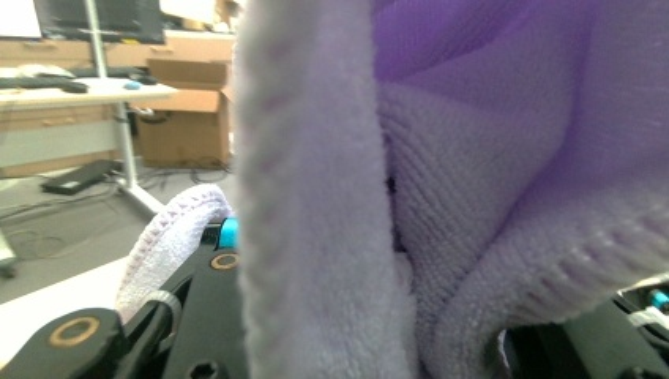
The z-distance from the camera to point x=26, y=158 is 1.52 metres.
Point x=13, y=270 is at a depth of 1.28 metres.
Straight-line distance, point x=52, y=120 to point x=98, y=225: 0.52 metres.
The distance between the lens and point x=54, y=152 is 1.58 metres.
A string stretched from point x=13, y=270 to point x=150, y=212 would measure 0.54 metres.
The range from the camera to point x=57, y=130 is 1.56 metres.
